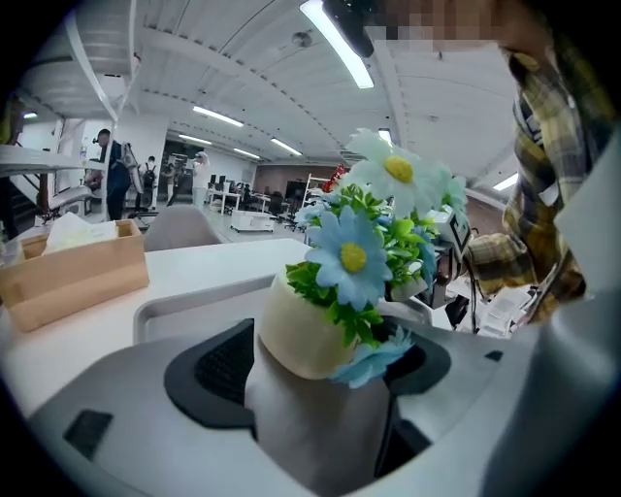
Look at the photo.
Given the spot at (245, 121) and the spot at (411, 133), the farther one from the lens is the spot at (245, 121).
From where the picture was taken, the spot at (245, 226) is about 10.6 feet away.
The vector from the spot at (182, 221) to the spot at (411, 133) has a length of 12.2 feet.
The spot at (341, 149) sits 12.7 feet from the camera.
The spot at (207, 224) lies at roughly 2.3 feet from the camera.
The photo places the spot at (181, 240) at a depth of 2.0 feet.
The spot at (245, 226) lies at a distance from the spot at (207, 224) of about 9.0 feet.
